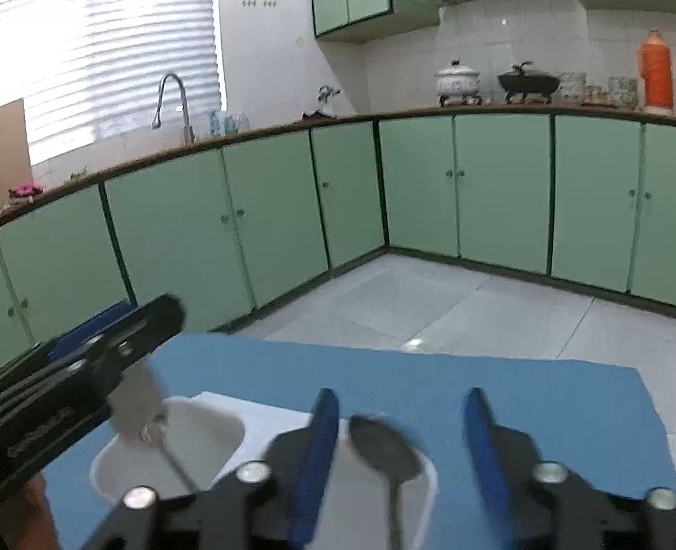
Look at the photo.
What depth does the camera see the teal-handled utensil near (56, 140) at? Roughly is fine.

I can't find the teal-handled utensil in this picture.

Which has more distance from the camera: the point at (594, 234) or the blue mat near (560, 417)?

Farther: the point at (594, 234)

